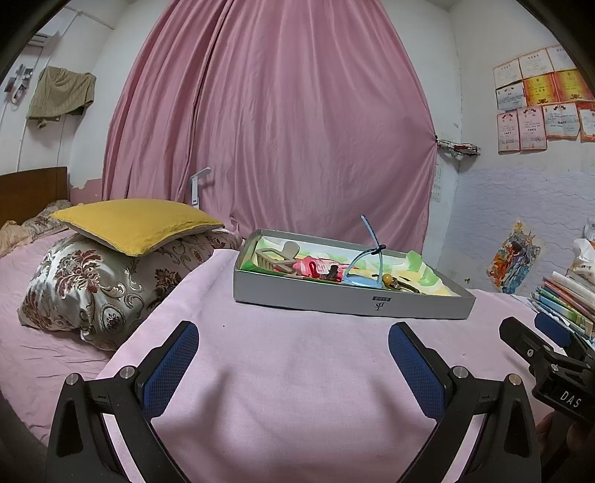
pink curtain in frame = Y
shallow grey box (x, y) = <350, 297>
the yellow cushion at <134, 223>–the spot at pixel <397, 215> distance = 55.4 inches
the spot at pixel <414, 388> distance from the spot at pixel <409, 87> = 68.0 inches
